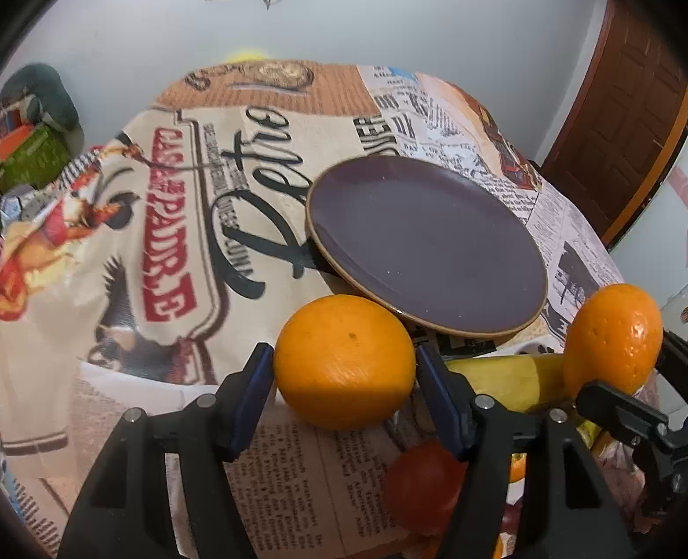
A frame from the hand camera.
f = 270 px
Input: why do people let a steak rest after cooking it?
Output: resting helps the meat hold on to its juices when it's cut.
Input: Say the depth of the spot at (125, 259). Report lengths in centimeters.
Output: 13.8cm
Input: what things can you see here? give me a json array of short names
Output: ["plate", "oranges", "round red item", "long yellow item", "newspaper-print cloth", "black gripper", "door", "wall"]
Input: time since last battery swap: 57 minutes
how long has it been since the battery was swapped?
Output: 57 minutes
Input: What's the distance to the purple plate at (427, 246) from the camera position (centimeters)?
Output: 19.3cm
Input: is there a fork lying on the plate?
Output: no, the plate is empty
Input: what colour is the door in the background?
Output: the door is brown.
